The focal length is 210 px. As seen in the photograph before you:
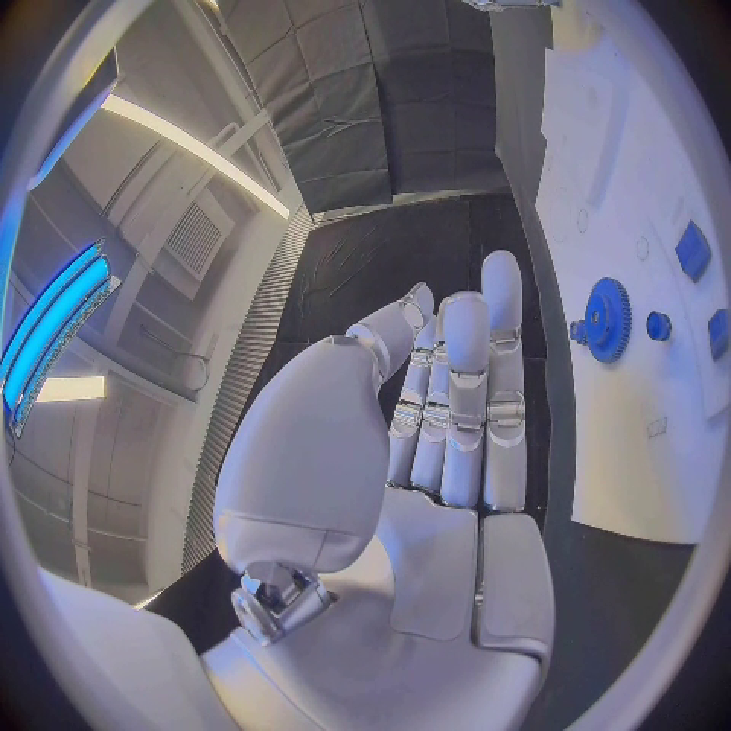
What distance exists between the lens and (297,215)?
1665 mm

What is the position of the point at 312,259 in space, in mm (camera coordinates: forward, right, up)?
(1274, -376, 577)

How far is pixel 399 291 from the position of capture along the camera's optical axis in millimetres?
902

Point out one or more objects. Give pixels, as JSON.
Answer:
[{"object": "task board", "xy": [640, 229]}, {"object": "small blue peg", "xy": [658, 323]}]

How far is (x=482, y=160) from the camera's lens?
81.3 cm

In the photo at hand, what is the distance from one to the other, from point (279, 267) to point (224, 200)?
47.68 inches

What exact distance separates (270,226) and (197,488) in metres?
2.027

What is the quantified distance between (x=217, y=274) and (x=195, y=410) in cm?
113.7

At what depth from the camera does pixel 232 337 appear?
4.595 ft

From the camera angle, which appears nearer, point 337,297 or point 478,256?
point 478,256

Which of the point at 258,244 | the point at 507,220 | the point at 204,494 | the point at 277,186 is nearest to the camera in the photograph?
the point at 507,220

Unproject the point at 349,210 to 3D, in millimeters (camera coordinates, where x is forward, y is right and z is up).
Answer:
(1306, -143, 892)

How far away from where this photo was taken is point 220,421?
1.198m

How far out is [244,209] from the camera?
190.7cm

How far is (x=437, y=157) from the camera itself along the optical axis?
34.83 inches

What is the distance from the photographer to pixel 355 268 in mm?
1072

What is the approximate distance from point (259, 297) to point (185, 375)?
36.76 inches

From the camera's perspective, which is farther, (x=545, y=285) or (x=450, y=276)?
(x=450, y=276)
